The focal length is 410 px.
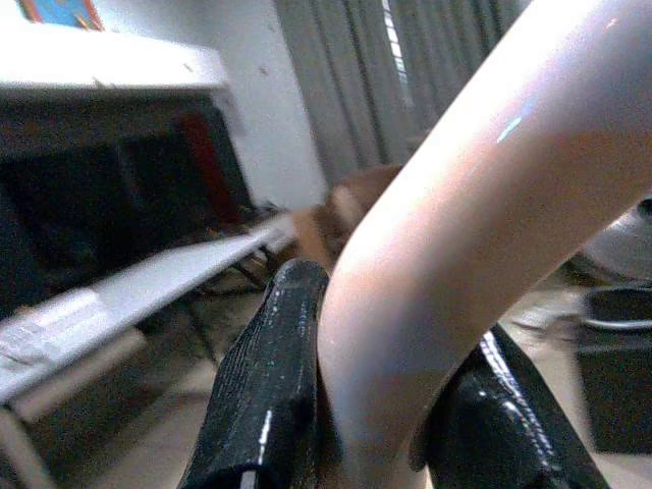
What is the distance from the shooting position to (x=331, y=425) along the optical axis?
0.207ft

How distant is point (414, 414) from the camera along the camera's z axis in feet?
0.201

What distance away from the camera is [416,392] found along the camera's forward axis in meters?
0.060

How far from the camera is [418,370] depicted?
0.058 m

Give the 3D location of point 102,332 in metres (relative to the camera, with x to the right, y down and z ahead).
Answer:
(-0.586, 0.244, 1.077)

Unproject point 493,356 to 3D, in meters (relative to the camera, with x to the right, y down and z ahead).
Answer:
(0.025, 0.017, 0.061)

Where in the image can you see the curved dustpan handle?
(458,255)

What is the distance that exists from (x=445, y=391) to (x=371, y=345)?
0.55 inches

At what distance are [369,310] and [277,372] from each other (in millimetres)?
15

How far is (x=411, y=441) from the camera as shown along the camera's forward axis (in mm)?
64

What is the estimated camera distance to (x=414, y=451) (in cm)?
6.6

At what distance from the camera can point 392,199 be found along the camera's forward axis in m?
0.061

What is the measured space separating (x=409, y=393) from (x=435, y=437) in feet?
0.036

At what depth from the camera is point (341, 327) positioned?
0.199ft
